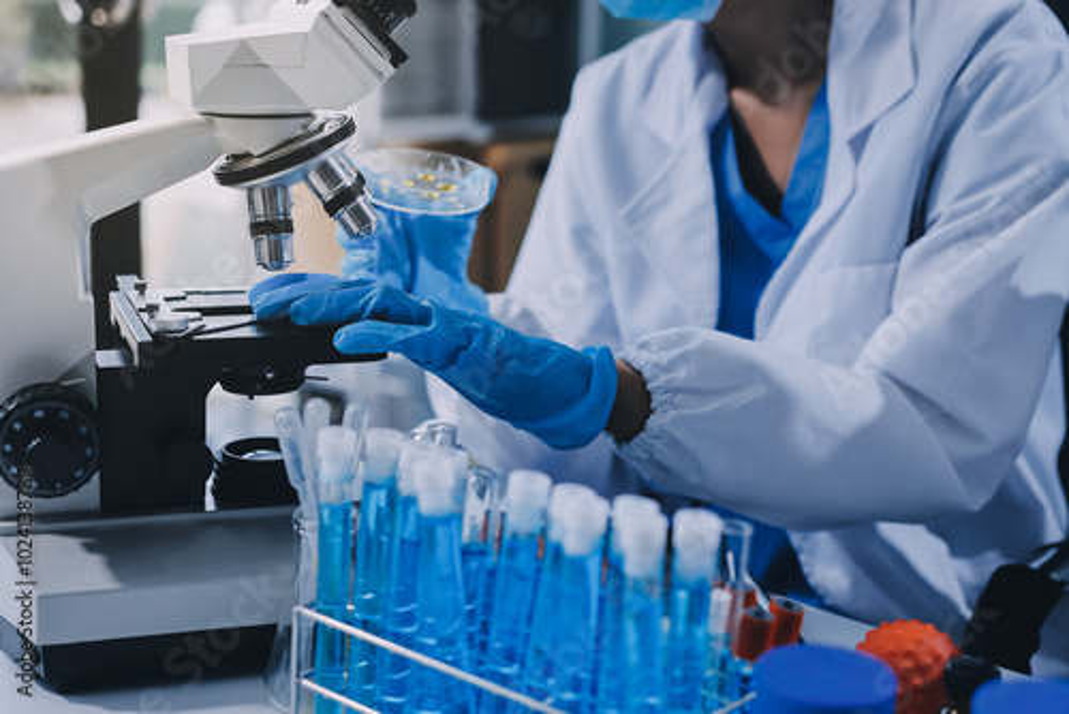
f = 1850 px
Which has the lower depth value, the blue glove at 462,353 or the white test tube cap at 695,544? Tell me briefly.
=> The white test tube cap is nearer.
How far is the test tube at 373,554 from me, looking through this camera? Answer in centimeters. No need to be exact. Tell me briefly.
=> 86 cm from the camera.
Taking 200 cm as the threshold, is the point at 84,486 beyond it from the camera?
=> No
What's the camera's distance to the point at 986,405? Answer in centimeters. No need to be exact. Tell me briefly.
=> The point at 986,405 sits about 112 cm away.
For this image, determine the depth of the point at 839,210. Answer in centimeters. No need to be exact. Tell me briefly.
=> Roughly 121 cm from the viewpoint.
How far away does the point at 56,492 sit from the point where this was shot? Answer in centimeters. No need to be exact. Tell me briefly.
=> It's 97 cm away.
